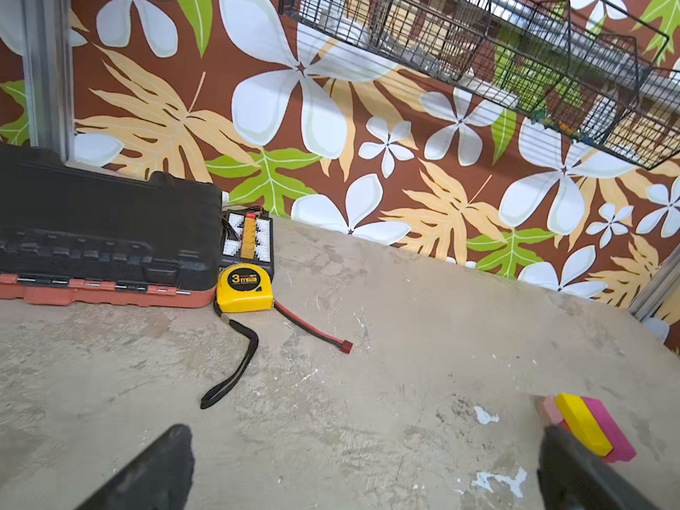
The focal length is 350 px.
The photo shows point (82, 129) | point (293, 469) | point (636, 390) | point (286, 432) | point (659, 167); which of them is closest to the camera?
point (293, 469)

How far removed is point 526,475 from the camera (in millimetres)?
336

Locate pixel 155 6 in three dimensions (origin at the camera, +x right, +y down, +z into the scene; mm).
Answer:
(-250, -319, 493)

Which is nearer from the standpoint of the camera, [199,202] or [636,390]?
[199,202]

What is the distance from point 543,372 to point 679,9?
566 millimetres

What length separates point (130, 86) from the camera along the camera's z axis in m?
0.542

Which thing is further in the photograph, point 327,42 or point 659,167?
point 659,167

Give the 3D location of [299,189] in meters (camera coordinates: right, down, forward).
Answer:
(-0.069, -0.109, 0.630)

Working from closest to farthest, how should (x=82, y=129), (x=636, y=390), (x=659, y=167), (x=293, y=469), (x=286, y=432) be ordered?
(x=293, y=469), (x=286, y=432), (x=636, y=390), (x=82, y=129), (x=659, y=167)

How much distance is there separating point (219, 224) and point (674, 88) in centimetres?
72.9

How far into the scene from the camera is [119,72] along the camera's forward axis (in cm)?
53.2

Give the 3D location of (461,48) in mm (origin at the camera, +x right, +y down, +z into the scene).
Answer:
(182, -289, 506)

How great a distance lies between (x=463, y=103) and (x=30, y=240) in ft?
1.890

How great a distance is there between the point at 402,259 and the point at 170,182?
1.229 ft

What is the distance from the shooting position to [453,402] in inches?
15.05

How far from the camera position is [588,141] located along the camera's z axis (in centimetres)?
46.8

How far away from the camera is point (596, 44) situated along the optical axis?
0.502 meters

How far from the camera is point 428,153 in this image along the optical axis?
60.7 cm

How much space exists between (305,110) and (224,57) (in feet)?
0.440

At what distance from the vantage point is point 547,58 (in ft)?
1.711

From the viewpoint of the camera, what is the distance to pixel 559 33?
0.493 meters

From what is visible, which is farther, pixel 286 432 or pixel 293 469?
pixel 286 432

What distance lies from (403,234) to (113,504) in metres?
0.640
